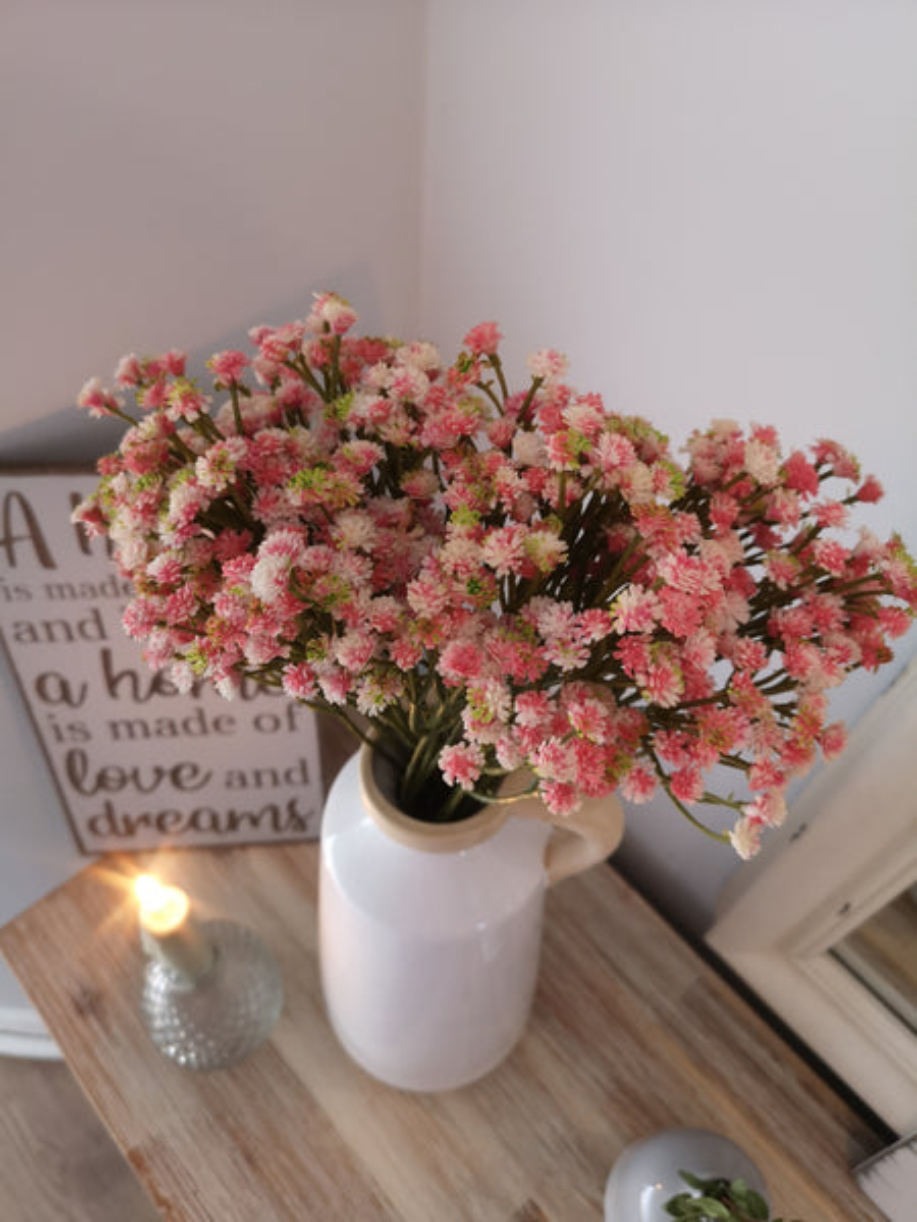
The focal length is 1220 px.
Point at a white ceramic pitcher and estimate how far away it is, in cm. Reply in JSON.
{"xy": [437, 923], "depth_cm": 69.6}
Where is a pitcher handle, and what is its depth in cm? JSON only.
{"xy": [577, 834], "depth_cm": 72.6}
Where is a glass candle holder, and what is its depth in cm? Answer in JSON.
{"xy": [212, 998], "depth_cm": 84.9}
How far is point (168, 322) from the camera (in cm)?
78.2
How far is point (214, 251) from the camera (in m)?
0.773
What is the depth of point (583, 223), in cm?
76.7
